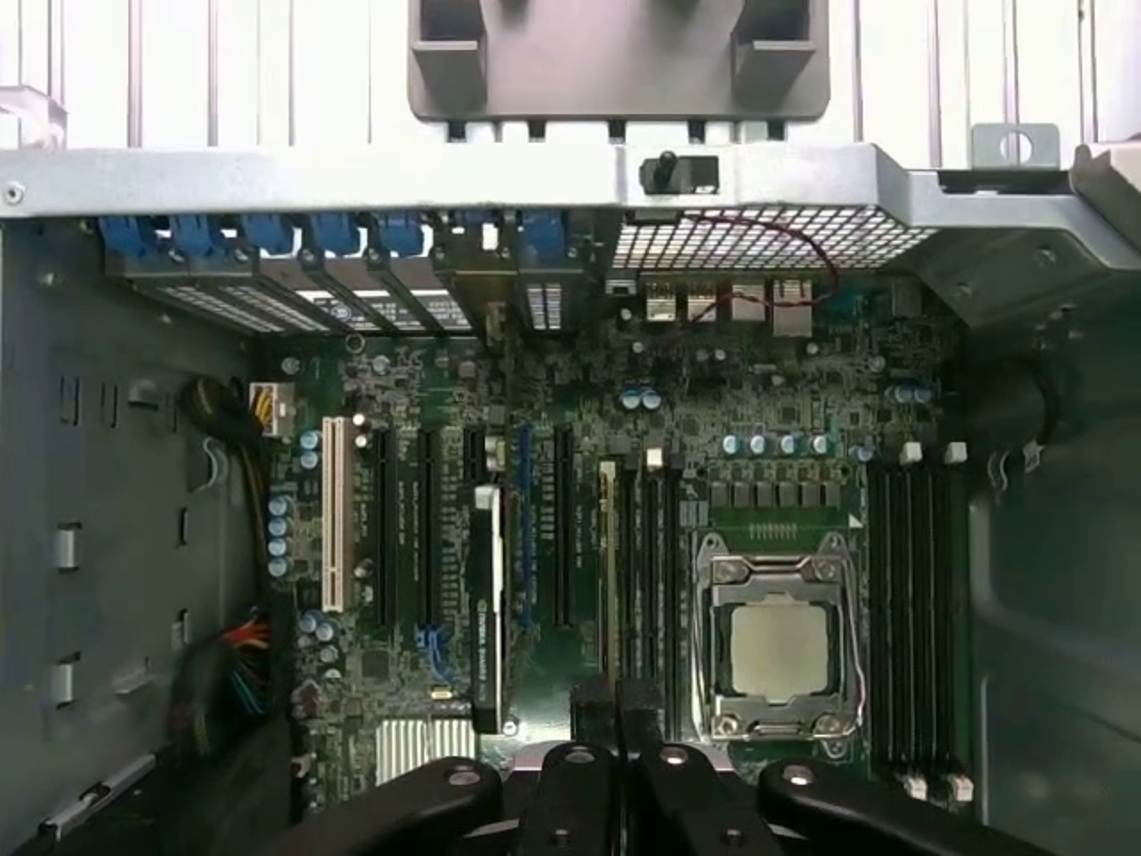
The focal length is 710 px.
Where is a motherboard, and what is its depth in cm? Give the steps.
Pixel: (696, 498)
Edges: (270, 550), (964, 539)
Size in the image = √((964 − 270)² + (550 − 539)²) = 694 px
Physical size ≈ 31.5 cm
Depth = focal length × physical size / size in the image = 710 × 31.5 / 694 = 32.2 cm
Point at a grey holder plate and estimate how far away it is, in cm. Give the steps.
Pixel: (501, 52)
Edges: (409, 60), (828, 60)
Size in the image = 828 − 409 = 419 px
Physical size ≈ 20.3 cm
Depth = focal length × physical size / size in the image = 710 × 20.3 / 419 = 34.4 cm
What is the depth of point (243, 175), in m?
0.174
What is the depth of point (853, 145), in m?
0.176
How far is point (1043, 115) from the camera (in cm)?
35.1
